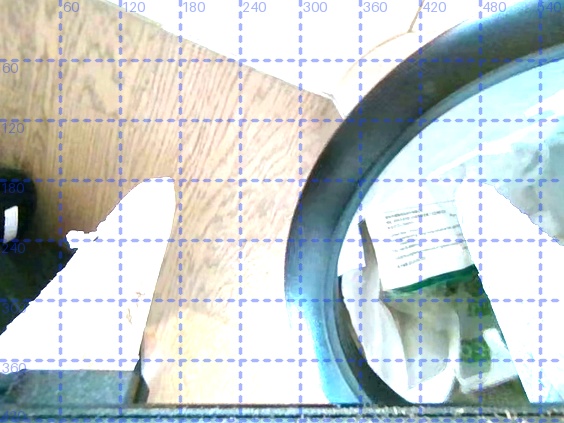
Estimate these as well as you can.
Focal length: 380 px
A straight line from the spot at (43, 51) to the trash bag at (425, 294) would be 53.8 cm long.
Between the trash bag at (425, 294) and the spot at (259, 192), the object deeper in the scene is the spot at (259, 192).
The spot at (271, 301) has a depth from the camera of 55.8 cm.
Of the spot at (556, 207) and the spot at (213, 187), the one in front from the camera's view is the spot at (556, 207).
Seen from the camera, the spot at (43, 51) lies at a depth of 48.8 cm.
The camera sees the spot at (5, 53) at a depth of 49.7 cm.
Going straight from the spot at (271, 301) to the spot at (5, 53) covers 49.3 cm.
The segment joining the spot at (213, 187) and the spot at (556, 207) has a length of 38.2 cm.
